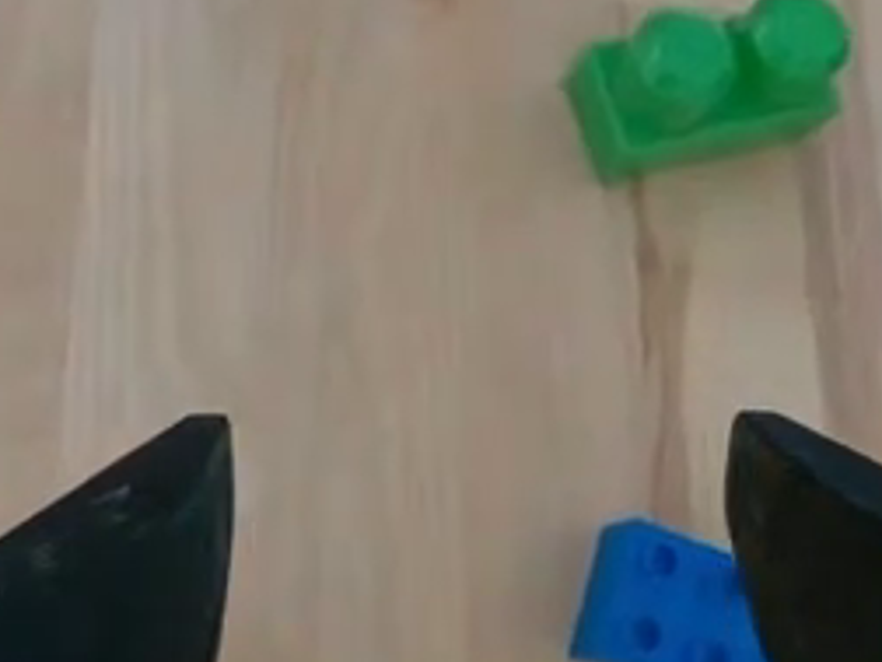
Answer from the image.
1. What's the overall length of the green brick at (691,92)?
6.8 cm
2. How far back from the lens is the green brick at (691,92)?
27.1 cm
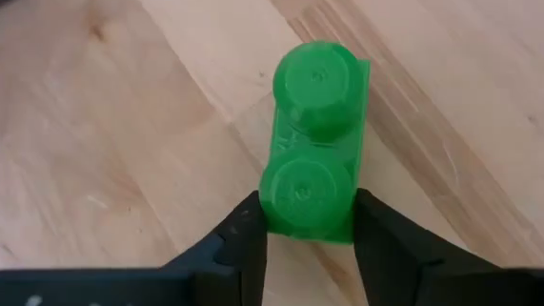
3. What's the overall length of the small green studded plastic brick at (320,81)?
5.8 cm
4. How far back from the lens is the small green studded plastic brick at (320,81)?
8.8 cm
